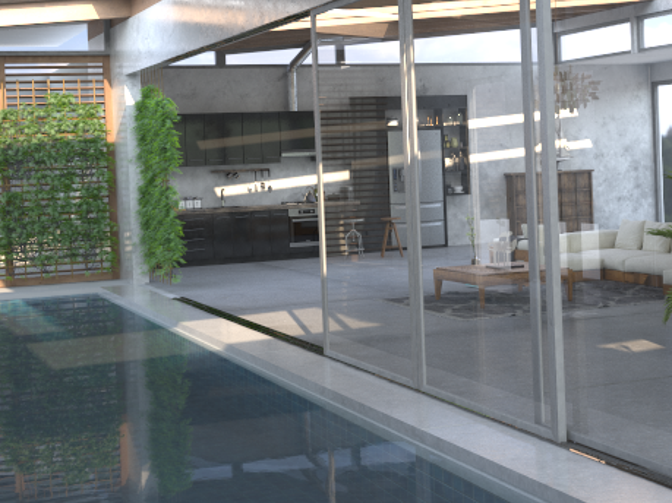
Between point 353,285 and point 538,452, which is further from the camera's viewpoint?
point 353,285

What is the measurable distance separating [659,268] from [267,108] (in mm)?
14768

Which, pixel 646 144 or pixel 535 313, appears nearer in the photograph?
pixel 646 144

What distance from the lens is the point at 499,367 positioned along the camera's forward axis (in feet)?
24.6

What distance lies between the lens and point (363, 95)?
920 cm

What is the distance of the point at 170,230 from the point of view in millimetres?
15850

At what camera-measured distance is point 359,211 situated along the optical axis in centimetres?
943

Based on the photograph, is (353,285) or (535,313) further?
(353,285)

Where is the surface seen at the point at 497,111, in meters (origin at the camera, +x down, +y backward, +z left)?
(-0.79, -7.31, -0.92)

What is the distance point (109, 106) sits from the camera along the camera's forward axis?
17.9m

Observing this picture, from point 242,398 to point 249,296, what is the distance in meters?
6.08

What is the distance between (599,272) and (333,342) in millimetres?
3873

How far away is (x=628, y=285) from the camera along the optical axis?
6.32 metres

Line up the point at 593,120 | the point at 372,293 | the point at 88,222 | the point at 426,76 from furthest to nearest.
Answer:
the point at 88,222
the point at 372,293
the point at 426,76
the point at 593,120

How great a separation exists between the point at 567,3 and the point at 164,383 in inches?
179

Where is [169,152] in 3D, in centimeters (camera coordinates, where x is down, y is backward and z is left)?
(-120, -1577, 201)

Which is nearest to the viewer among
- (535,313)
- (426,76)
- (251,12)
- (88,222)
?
(535,313)

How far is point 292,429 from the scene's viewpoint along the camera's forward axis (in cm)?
792

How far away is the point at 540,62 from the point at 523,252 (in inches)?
42.0

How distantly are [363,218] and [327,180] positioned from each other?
79cm

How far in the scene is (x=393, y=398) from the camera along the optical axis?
842cm

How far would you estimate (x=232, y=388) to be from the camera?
30.9ft

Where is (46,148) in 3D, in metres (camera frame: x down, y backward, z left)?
(-1.38, -17.37, 3.84)
